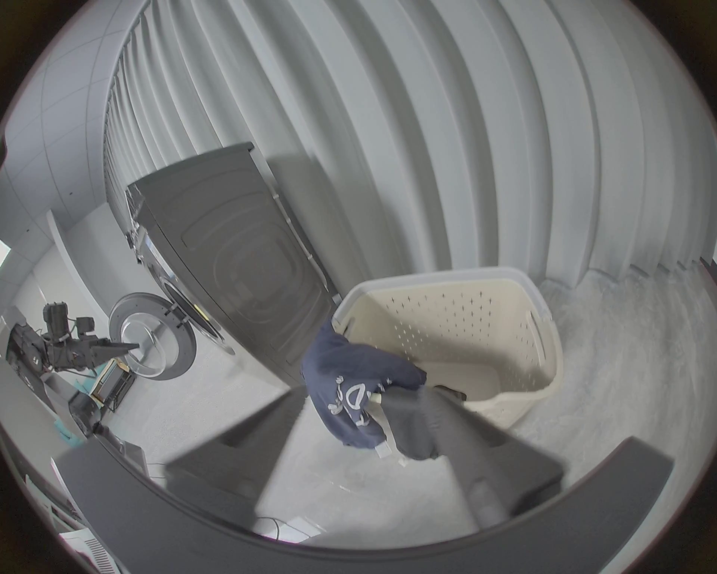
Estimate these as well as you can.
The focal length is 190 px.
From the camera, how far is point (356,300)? 0.459 meters
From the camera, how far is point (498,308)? 0.363 meters
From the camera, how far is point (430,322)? 0.475 meters
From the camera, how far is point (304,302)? 0.673 meters
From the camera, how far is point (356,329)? 0.459 meters
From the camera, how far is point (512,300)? 0.321 meters
